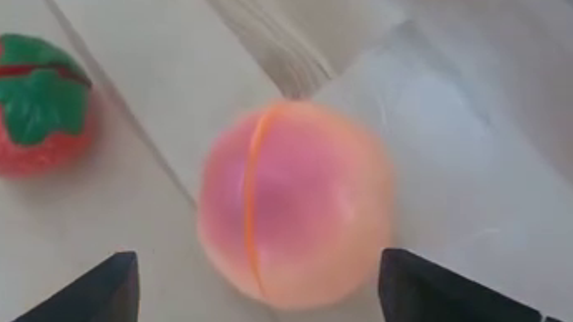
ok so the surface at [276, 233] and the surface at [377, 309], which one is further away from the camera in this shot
the surface at [377, 309]

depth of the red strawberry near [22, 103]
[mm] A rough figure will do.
149mm

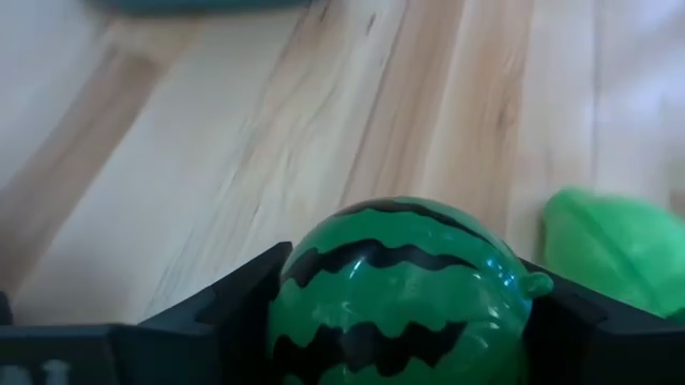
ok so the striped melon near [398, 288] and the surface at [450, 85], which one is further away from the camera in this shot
the surface at [450, 85]

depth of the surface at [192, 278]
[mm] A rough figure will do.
133mm

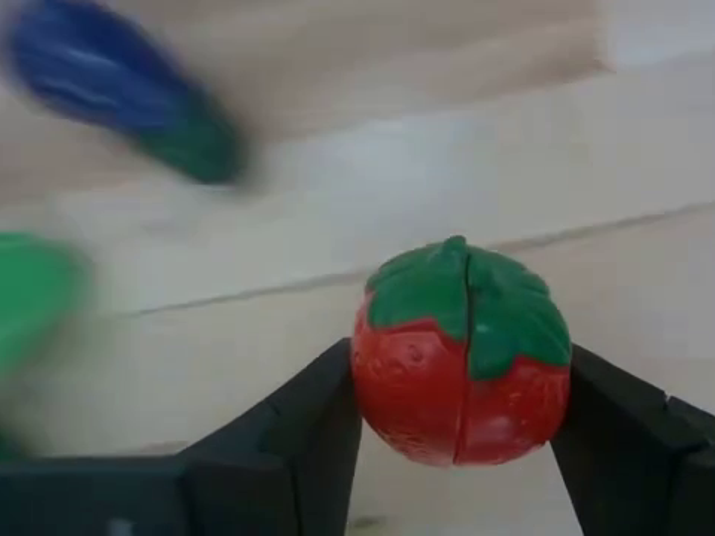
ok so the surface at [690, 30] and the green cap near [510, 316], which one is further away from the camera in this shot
the surface at [690, 30]

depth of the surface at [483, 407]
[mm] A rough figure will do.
76mm

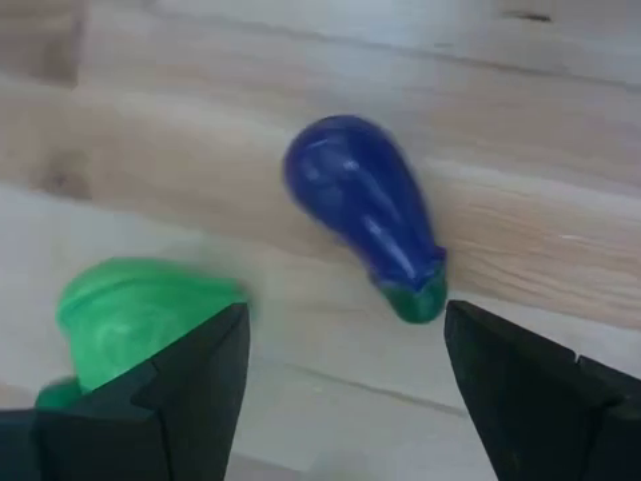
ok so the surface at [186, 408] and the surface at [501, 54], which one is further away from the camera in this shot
the surface at [501, 54]

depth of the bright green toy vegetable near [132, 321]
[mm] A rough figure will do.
128mm

